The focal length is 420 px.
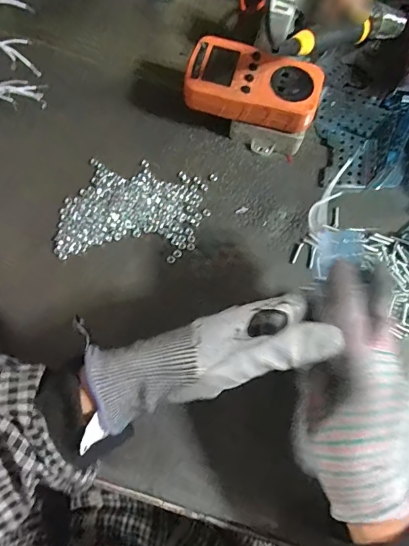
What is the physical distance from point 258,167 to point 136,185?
0.131 metres

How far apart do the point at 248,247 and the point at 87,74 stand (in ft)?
0.870

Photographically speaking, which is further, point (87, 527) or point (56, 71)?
point (56, 71)

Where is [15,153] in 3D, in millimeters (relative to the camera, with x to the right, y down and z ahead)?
(-194, -123, 429)

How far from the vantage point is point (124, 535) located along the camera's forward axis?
0.392 metres

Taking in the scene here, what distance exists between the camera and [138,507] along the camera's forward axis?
16.36 inches

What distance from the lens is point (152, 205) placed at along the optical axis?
0.417 metres

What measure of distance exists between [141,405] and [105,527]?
20.5 cm

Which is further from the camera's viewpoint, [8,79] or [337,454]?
[8,79]

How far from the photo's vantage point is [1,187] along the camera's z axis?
42.1cm

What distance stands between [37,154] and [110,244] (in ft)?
0.407

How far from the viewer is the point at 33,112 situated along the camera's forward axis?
0.433 m

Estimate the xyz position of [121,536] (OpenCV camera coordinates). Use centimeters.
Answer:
(-7.8, 24.7, 39.1)

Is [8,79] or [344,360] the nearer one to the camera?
[344,360]

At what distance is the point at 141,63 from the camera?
47.6 cm

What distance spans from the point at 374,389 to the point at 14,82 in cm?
40.5

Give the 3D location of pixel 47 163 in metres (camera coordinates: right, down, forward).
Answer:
(-0.161, -0.112, 0.426)

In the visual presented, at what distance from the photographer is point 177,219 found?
41.8cm

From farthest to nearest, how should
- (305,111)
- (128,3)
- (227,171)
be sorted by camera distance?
(128,3) → (227,171) → (305,111)

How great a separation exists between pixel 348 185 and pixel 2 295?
0.363m

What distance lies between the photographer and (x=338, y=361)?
0.268 metres

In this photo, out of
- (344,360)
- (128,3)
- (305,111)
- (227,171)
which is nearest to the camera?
(344,360)

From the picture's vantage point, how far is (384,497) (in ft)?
0.871
